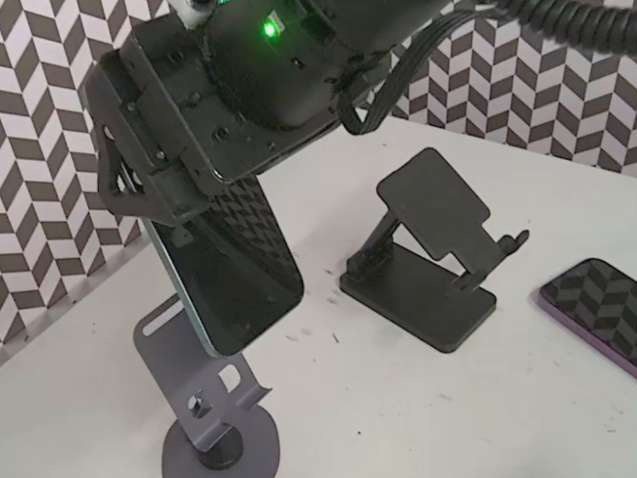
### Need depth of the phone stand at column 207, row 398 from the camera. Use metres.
0.405 meters.

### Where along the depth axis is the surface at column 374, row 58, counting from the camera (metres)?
0.231 meters.

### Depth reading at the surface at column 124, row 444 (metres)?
0.458 meters.

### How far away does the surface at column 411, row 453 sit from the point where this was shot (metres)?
0.450 meters.

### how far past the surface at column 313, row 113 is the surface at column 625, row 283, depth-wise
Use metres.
0.293 meters.

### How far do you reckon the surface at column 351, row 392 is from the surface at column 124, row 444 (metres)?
0.170 meters.

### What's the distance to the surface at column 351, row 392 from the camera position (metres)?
0.490 meters.

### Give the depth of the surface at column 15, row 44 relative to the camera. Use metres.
0.500 meters.

